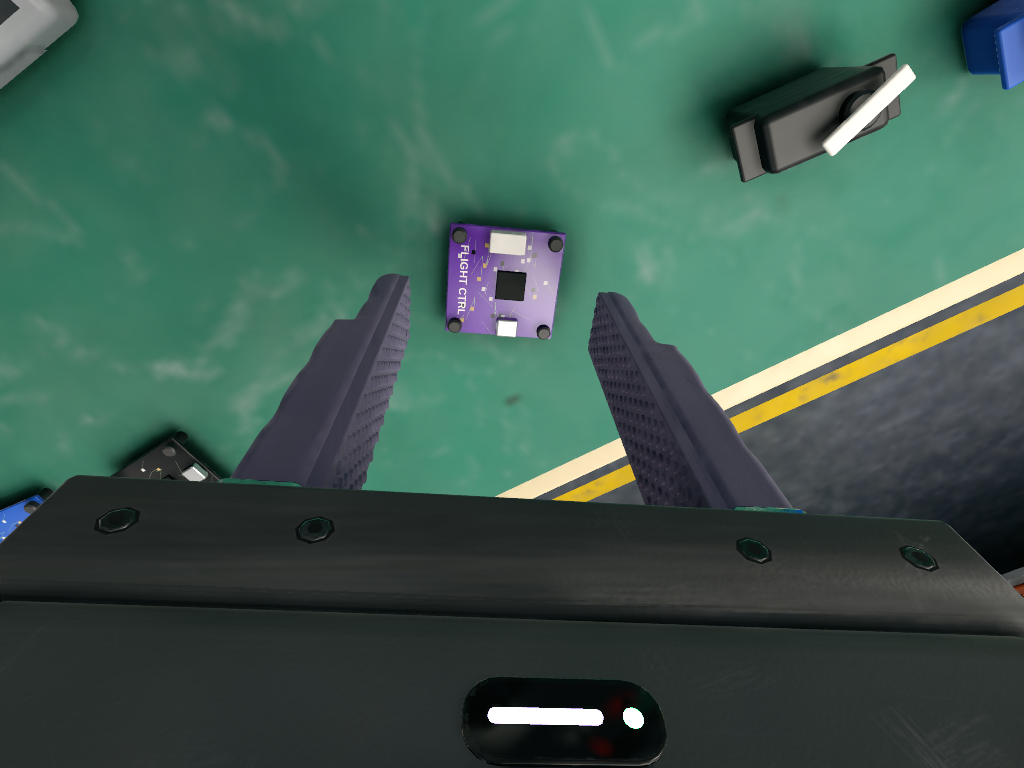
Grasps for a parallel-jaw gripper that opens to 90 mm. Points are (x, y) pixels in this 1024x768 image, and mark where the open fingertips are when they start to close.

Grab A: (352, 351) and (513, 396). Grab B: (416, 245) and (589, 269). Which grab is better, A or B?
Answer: B

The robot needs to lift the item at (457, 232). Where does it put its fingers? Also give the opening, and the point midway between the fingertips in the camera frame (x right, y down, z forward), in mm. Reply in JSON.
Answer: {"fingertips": [[421, 271], [583, 285]], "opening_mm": 69, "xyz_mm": [-4, -45, 234]}

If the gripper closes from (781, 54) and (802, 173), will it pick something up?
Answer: Yes

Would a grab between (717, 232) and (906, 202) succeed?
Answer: No

